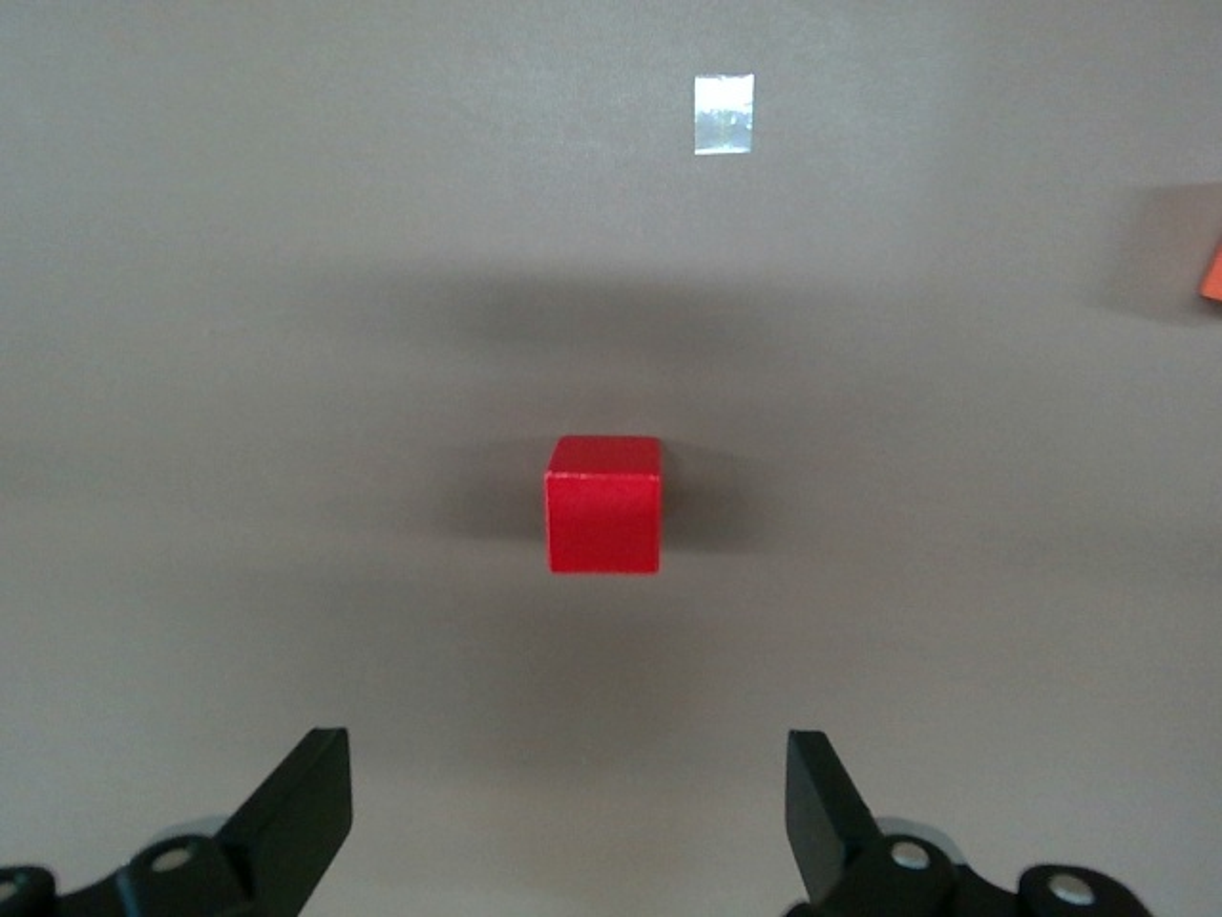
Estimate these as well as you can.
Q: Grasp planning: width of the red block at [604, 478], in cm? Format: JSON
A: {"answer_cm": 4.8}
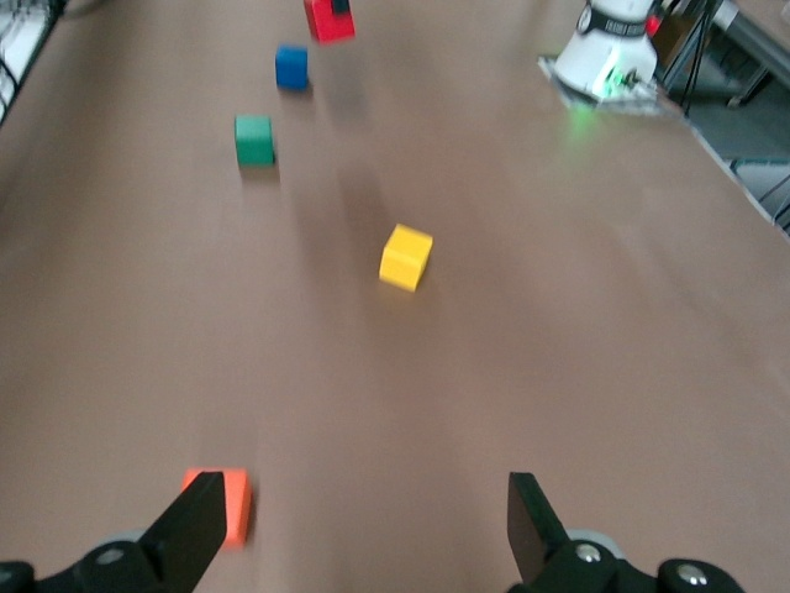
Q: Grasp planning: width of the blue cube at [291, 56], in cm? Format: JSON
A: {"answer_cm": 5.2}
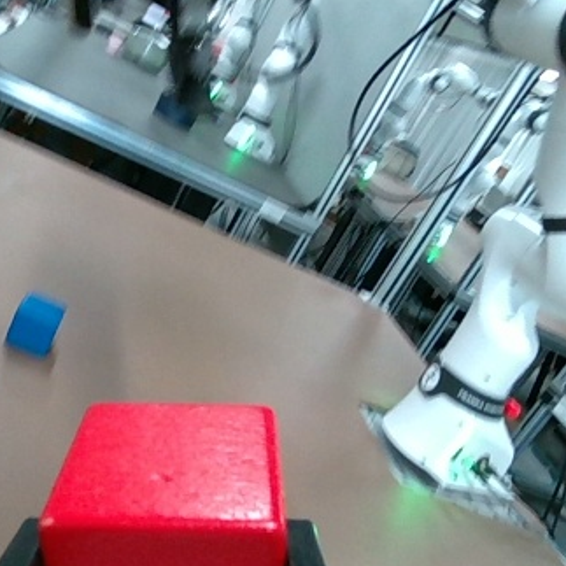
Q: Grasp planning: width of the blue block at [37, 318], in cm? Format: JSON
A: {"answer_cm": 5.0}
